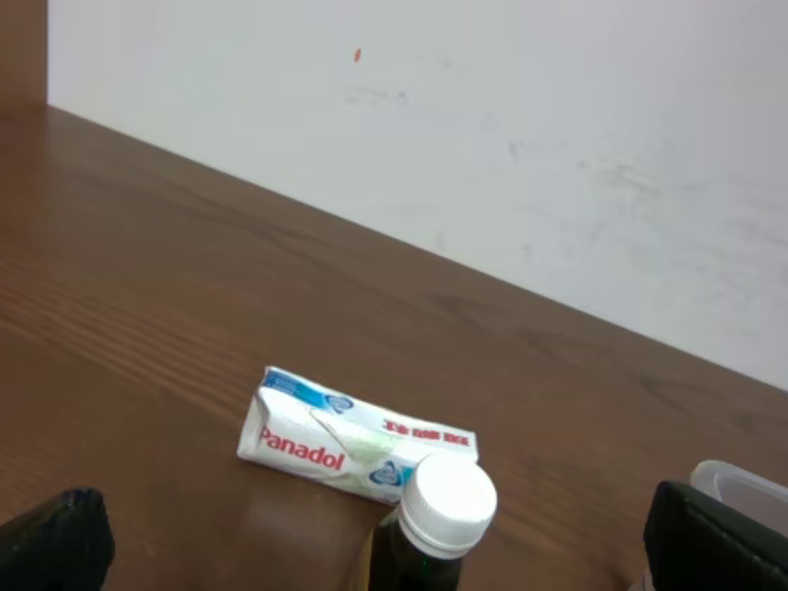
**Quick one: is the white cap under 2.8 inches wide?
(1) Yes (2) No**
(1) Yes

